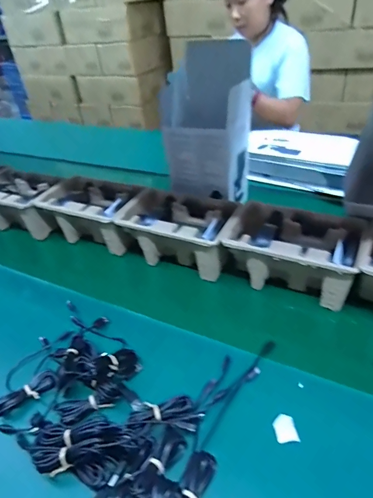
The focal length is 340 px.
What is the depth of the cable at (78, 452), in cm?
42.5
